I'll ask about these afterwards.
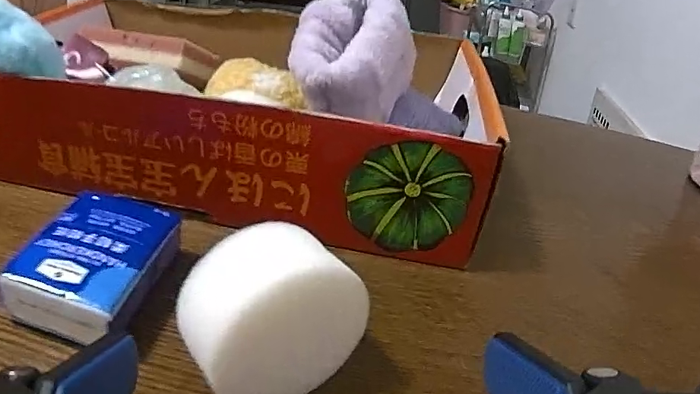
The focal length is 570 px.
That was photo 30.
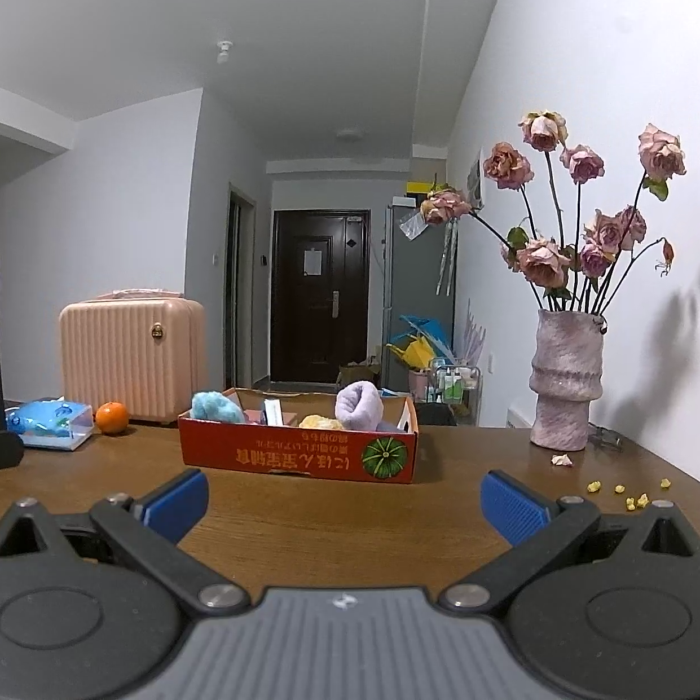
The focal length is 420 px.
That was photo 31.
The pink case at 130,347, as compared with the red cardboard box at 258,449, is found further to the left in the image.
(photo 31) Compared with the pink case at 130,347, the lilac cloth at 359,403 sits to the right in the photo.
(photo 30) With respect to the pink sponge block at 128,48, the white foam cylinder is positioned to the right in the frame.
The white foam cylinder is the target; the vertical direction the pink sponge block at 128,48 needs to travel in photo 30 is down.
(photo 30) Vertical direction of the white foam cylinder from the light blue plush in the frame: down
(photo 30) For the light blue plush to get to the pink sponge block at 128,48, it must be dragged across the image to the right.
